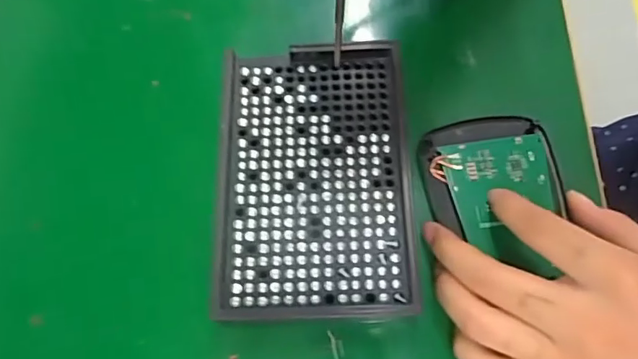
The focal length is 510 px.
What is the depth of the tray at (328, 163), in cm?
25.3
